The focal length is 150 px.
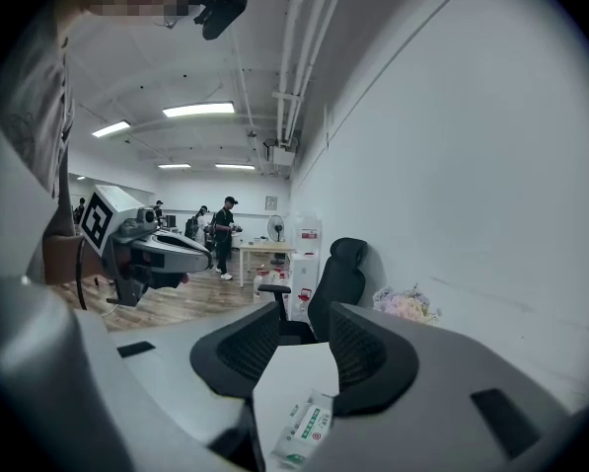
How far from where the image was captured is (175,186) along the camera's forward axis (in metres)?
4.679

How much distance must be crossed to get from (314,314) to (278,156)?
3.599 m

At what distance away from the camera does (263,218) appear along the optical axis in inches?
196.87

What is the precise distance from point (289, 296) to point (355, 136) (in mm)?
1739

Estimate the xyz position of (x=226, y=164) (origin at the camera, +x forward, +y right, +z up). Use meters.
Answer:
(4.323, -2.200, 2.272)

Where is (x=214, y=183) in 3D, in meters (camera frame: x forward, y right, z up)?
(4.830, -2.846, 1.850)

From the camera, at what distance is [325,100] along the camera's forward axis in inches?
60.15

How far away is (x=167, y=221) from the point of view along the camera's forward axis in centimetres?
490.0

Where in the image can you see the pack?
[305,432]

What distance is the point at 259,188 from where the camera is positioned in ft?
16.106

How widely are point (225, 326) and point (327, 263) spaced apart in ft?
3.574

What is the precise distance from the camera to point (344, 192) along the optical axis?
110.1 centimetres

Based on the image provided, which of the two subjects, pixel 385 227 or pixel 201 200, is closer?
pixel 385 227

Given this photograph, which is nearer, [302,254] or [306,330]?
[306,330]

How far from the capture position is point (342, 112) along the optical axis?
3.507ft

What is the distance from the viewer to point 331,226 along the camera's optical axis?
4.439 feet

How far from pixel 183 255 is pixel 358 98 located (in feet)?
4.423

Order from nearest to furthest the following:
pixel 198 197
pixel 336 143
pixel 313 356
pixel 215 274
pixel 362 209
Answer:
1. pixel 313 356
2. pixel 362 209
3. pixel 336 143
4. pixel 215 274
5. pixel 198 197
